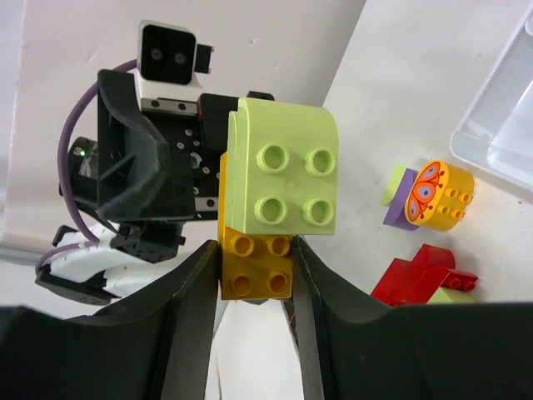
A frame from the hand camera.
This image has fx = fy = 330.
Input: Give me the depth of the green brick @ [281, 143]. Answer in centimeters. Tell me briefly.
Output: Depth: 10.8 cm.
Input: Give me the depth of the yellow lego @ [439, 196]. Answer in centimeters. Tell me briefly.
Output: Depth: 28.5 cm.
Input: Give me the depth of the red lego @ [410, 282]. Answer in centimeters. Tell me briefly.
Output: Depth: 29.4 cm.
